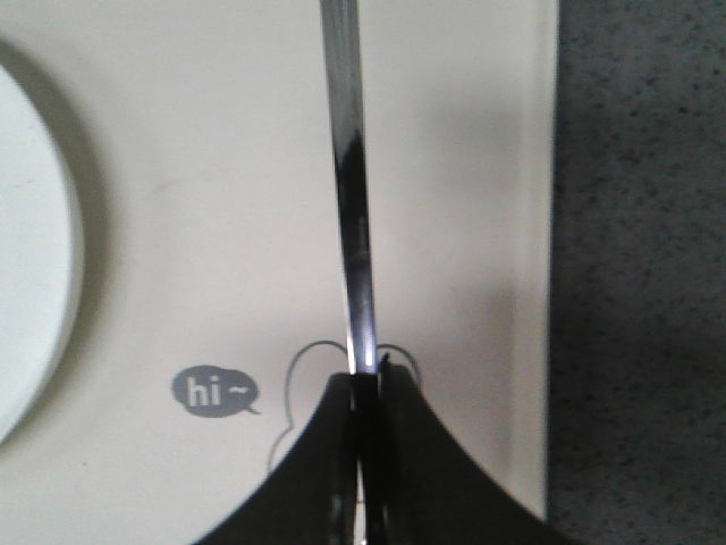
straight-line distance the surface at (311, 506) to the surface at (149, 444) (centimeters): 15.6
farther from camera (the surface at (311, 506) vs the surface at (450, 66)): surface at (450, 66)
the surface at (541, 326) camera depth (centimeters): 19.0
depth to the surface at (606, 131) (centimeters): 19.4
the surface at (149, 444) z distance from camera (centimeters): 20.3
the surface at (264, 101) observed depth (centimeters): 20.8
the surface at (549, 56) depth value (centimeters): 18.9
